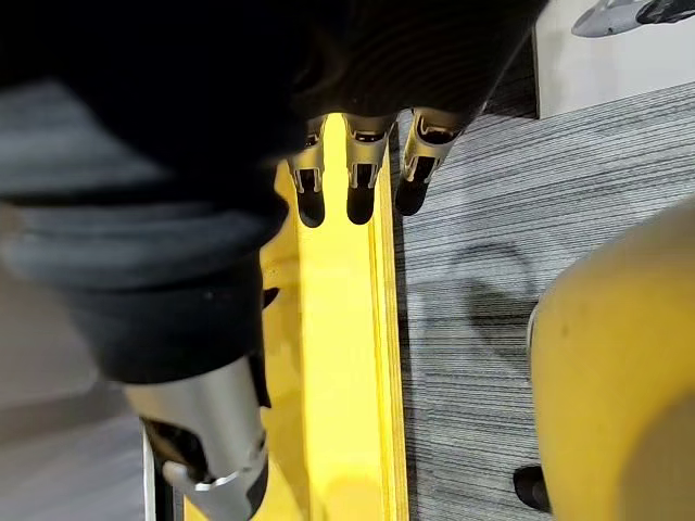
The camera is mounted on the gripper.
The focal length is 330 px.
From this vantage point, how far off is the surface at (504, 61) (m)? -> About 0.065 m.
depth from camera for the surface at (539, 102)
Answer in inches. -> About 19.2 in.
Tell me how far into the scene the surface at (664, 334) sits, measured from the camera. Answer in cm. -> About 13.0 cm.
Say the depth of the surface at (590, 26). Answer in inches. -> About 13.2 in.
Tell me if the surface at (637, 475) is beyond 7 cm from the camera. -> Yes.
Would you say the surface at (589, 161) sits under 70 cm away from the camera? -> Yes.
